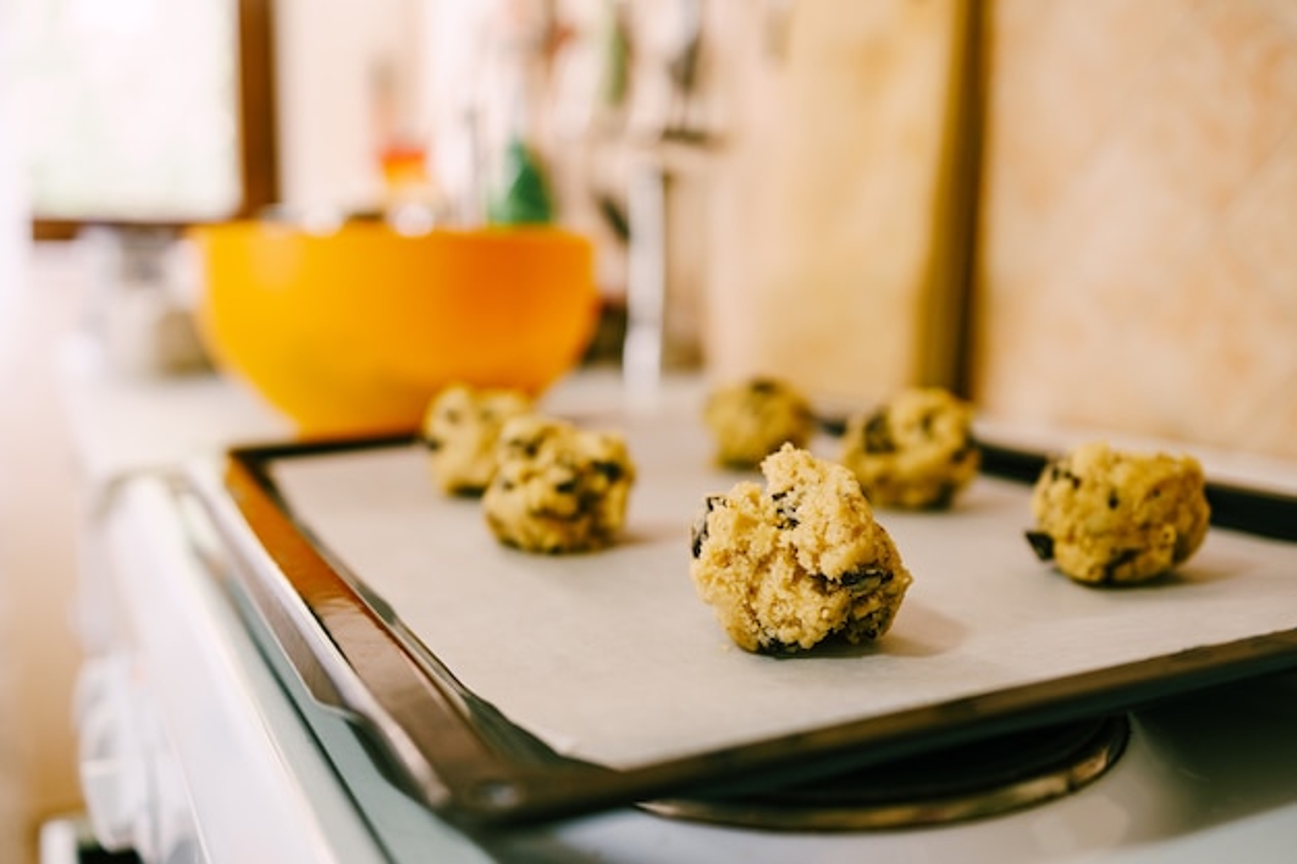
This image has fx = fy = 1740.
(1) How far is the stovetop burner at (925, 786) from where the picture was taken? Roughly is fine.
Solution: about 46 cm
